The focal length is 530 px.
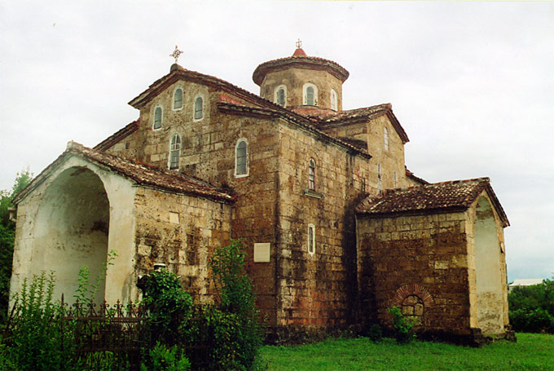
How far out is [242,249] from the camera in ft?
53.7

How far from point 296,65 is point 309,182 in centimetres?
861

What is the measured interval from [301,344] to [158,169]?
22.5 ft

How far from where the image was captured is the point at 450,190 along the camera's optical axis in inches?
734

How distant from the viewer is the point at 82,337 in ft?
27.9

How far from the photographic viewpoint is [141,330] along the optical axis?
928 centimetres

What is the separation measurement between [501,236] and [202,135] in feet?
40.0

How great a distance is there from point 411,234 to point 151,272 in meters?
10.5

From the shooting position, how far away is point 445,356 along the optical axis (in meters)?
14.2

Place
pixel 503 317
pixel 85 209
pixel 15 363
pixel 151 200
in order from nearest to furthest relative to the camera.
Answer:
pixel 15 363 → pixel 151 200 → pixel 85 209 → pixel 503 317

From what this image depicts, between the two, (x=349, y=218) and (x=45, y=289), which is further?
(x=349, y=218)

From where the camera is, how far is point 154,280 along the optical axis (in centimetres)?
1016

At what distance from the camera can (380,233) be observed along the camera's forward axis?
1883cm

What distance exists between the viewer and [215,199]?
1612 cm

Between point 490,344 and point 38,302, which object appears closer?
point 38,302

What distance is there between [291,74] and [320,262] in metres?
10.3

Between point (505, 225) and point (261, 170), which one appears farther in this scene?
point (505, 225)

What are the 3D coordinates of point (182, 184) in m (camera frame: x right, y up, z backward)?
(-2.77, 0.02, -15.47)

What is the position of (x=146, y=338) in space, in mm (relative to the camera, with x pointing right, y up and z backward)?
(-2276, -2666, -9219)

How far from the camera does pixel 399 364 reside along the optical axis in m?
12.8

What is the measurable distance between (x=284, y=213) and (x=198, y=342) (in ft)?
21.3

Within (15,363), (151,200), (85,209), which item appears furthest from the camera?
(85,209)

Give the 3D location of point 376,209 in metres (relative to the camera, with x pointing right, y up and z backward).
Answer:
(3.60, -0.85, -19.11)
